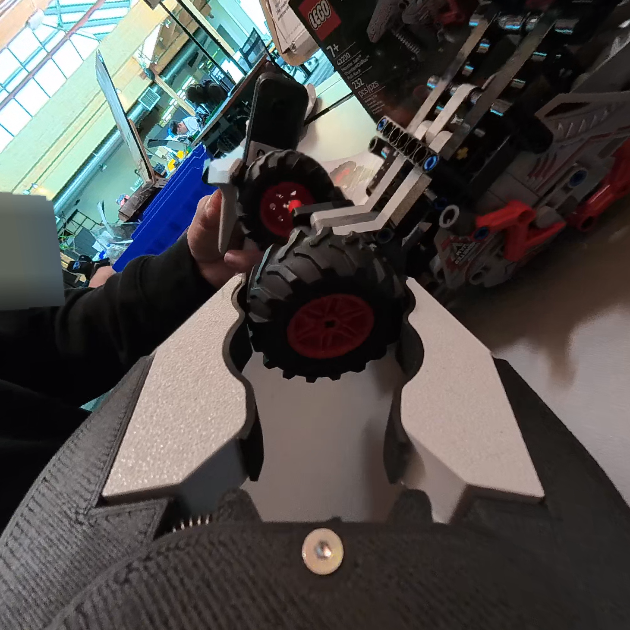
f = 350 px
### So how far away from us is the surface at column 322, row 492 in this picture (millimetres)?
170 mm

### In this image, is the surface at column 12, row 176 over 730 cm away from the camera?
no

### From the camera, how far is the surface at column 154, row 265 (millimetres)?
348 mm

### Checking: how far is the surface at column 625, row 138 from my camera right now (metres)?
0.115 m

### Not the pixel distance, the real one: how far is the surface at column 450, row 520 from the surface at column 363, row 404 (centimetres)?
11.5 cm

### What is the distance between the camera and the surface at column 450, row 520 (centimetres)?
6.7 cm

